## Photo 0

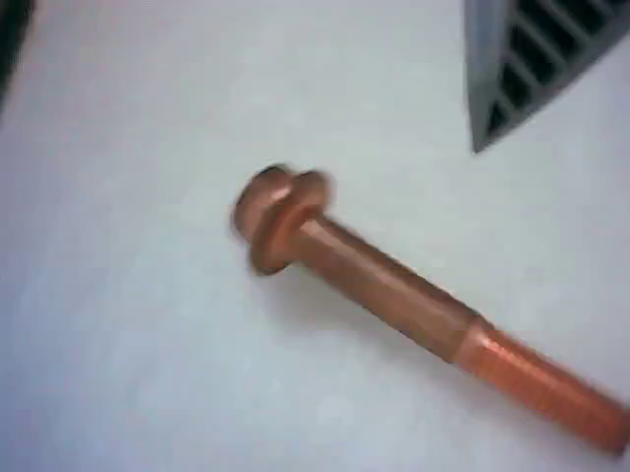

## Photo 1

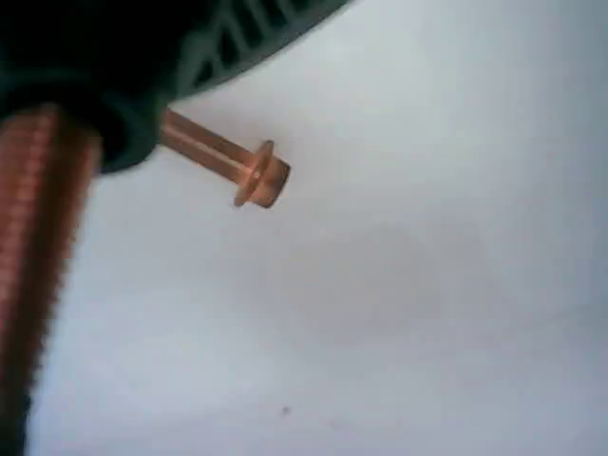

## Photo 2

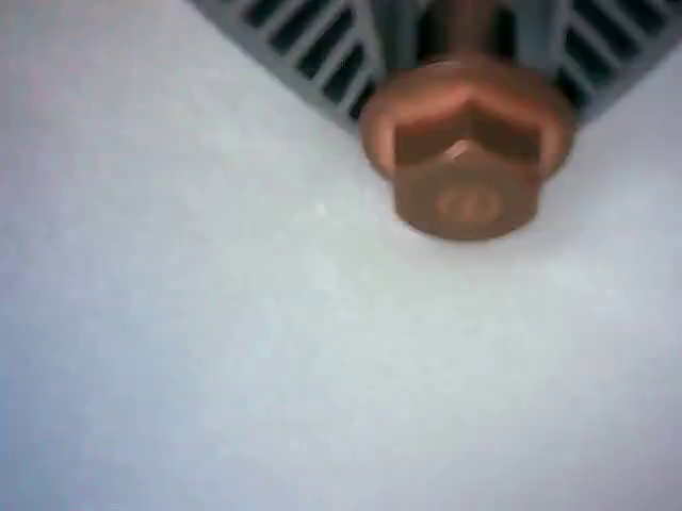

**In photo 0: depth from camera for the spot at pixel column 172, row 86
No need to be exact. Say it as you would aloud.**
fifteen centimetres

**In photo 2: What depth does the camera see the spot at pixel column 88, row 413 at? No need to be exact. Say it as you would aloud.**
fourteen centimetres

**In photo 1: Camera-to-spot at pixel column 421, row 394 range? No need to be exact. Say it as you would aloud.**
twenty-four centimetres

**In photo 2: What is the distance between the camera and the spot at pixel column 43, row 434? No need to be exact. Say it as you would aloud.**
fourteen centimetres

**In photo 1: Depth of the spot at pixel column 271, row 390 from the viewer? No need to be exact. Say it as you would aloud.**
twenty-three centimetres

